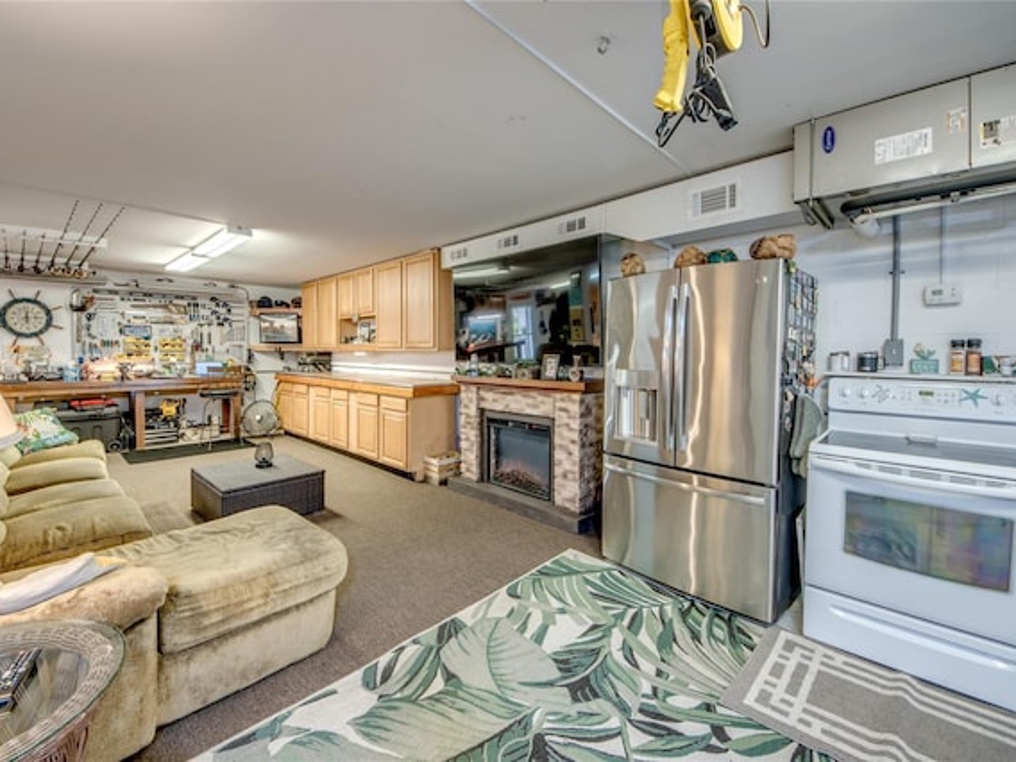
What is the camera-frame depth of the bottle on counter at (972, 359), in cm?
226.4
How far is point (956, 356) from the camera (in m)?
2.324
